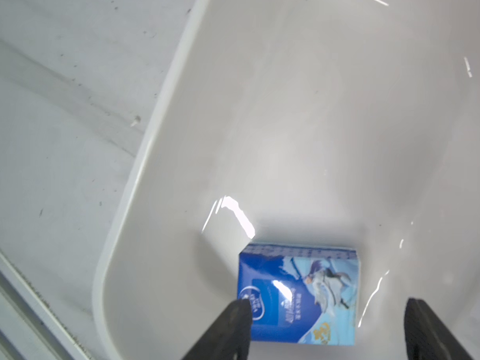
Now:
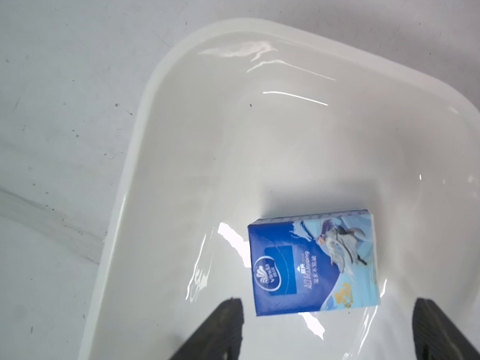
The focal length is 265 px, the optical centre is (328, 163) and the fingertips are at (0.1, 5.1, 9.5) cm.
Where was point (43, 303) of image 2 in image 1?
[58, 185]
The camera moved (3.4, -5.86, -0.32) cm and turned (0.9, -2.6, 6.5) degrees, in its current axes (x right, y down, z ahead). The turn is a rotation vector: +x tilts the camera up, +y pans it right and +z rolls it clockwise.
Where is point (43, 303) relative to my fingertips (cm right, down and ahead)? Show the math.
Same point in image 1: (58, 185)
Lens distortion: small, but non-square pixels can throw off triangulation
Depth ≈ 19.5 cm
Right of the camera ≈ -21.0 cm
Down from the camera ≈ 9.6 cm
Offset = (right, down, depth) - fingertips = (-21.0, 9.6, 19.5) - (0.1, 5.1, 9.5) = (-21.1, 4.5, 10.0) cm
Would the fingertips close on that exact spot? no
